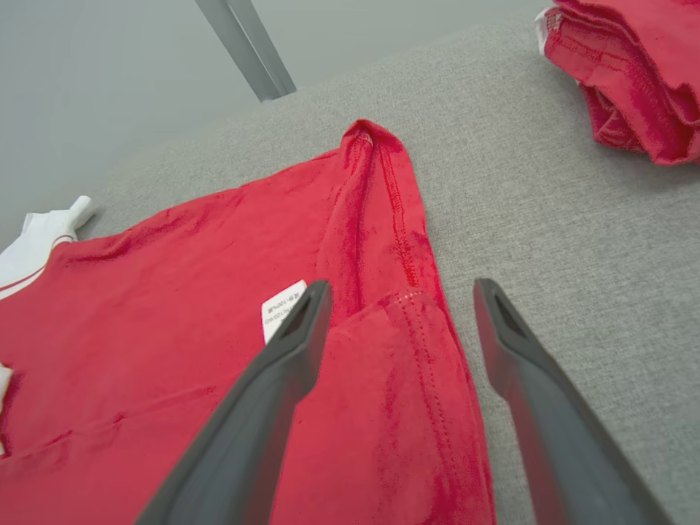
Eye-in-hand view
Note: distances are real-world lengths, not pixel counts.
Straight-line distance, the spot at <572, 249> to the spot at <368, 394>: 11.3 cm.
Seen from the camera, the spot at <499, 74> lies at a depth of 25.0 cm.
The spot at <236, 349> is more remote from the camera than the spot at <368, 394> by 4.8 cm.
